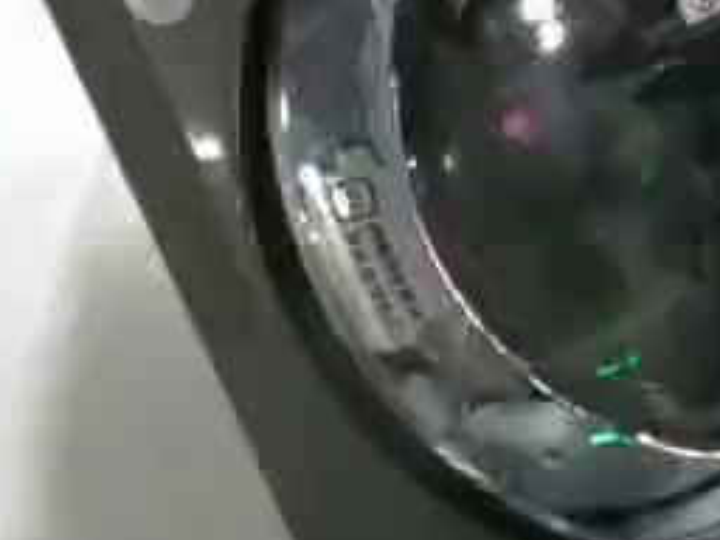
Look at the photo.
How far into the scene is point column 85, row 310, counting from the camera? (in m) Round it. Leave out the unit.
Answer: 1.3
Can you tell me which is farther away, point column 333, row 397 or point column 4, row 122?
Answer: point column 4, row 122
Now find how far point column 4, row 383 is from point column 172, row 88. (in m) Round it. Leave out the unit.
Answer: 0.9
